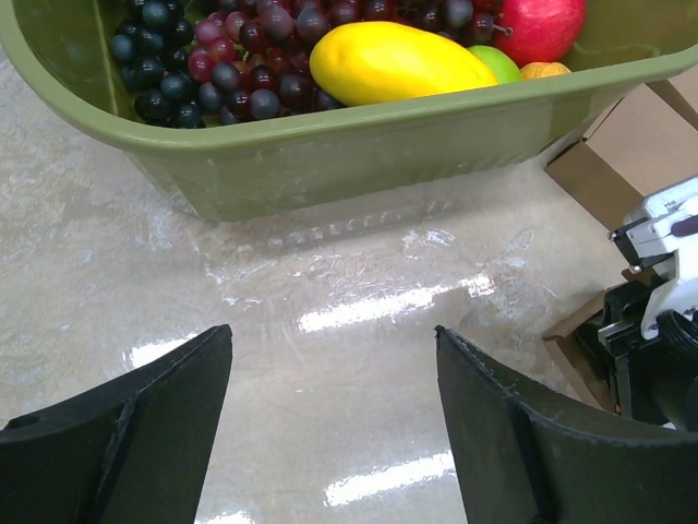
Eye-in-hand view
**Range to the spot at pixel (505,222)? [inches] Return JSON.**
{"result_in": 14.7}

**Which is the more distant of the spot at pixel (680,21) and the box near (569,352)? Return JSON.**
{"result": "box near (569,352)"}

**Report the depth value at the spot at pixel (185,42). [inches] Return JSON.**
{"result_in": 11.7}

**Of the spot at pixel (193,236) and the spot at pixel (199,144), which has the smaller depth? Return JSON.**
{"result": "spot at pixel (199,144)"}

